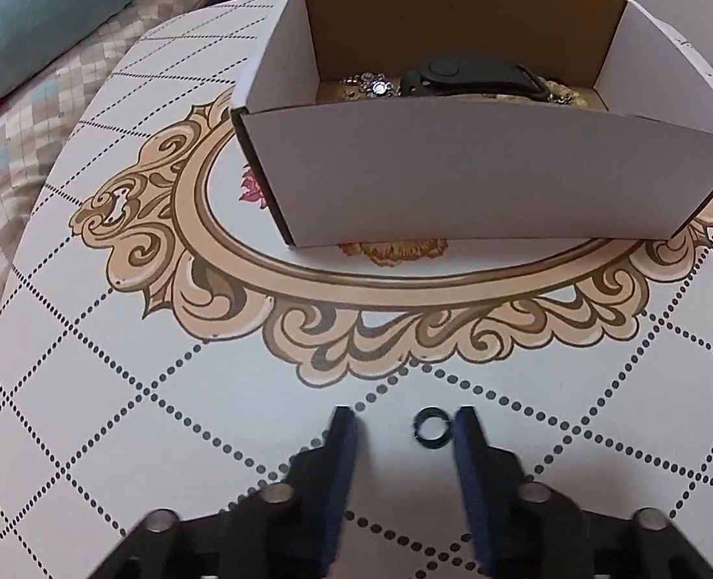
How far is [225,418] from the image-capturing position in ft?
0.433

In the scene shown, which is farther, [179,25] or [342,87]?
[179,25]

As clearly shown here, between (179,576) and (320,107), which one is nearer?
(179,576)

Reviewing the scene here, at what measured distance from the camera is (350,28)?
175 mm

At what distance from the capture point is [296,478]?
8.5 cm

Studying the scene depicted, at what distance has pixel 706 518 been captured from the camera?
89 mm

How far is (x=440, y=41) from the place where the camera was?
0.588 ft

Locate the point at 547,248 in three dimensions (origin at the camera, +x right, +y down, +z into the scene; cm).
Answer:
(7.7, -1.8, 14.8)

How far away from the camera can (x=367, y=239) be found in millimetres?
154

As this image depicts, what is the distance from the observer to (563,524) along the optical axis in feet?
0.195

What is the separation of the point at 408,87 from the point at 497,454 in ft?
0.399

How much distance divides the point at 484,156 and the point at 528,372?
0.075m

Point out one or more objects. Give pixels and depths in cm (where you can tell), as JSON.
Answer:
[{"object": "open cardboard box", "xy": [484, 178], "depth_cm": 12.0}, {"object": "table", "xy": [141, 424], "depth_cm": 13.4}, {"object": "small dark ring", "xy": [431, 429]}]

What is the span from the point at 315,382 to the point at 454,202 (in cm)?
7.9

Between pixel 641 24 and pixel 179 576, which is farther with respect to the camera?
pixel 641 24

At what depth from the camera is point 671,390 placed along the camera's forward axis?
0.378 feet

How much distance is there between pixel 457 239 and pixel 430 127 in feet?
0.198

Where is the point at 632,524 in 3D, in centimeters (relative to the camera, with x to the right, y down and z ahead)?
(5.6, 4.9, 5.6)
